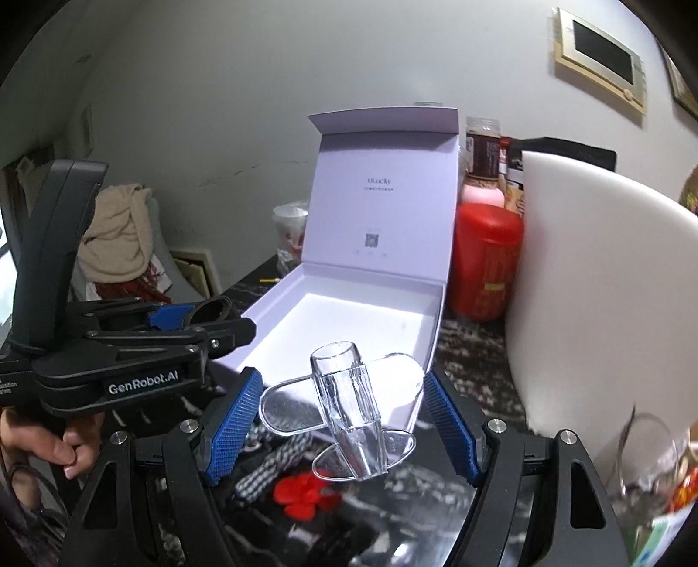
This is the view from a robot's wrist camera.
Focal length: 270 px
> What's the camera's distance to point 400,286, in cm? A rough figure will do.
37 centimeters.
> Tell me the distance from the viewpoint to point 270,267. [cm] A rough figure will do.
55 centimeters.
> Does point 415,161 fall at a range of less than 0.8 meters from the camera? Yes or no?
Yes.
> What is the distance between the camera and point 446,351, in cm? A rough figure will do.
32 centimeters.
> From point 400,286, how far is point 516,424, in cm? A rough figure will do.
24 centimeters.
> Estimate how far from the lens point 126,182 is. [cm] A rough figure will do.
96 centimeters.
